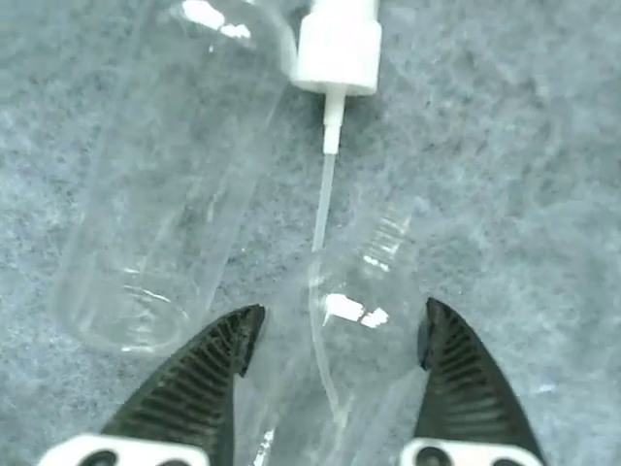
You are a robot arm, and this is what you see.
Operator: what depth is the surface at (180, 133) at
[centimeters] Reply in plain English.
Robot: The surface at (180, 133) is at a depth of 14.4 cm.
Operator: Camera distance of the surface at (208, 307) in centimeters? Reply in plain English.
Robot: The z-distance from the camera to the surface at (208, 307) is 14.7 cm.
Operator: Estimate the distance from the camera to the surface at (355, 198). [centimeters] Reply in plain English.
Robot: Measured from the camera, the surface at (355, 198) is 13.6 cm away.
Operator: Depth reading at the surface at (375, 246) in centimeters? Reply in plain English.
Robot: The surface at (375, 246) appears at a camera distance of 13.6 cm.
Operator: Estimate depth: the surface at (343, 228). [centimeters] Reply in plain English.
Robot: The estimated depth of the surface at (343, 228) from the camera is 13.7 cm.
Operator: I want to know how far the surface at (564, 245) is from the camera. [centimeters] Reply in plain English.
Robot: The surface at (564, 245) lies at roughly 12.7 cm from the camera.
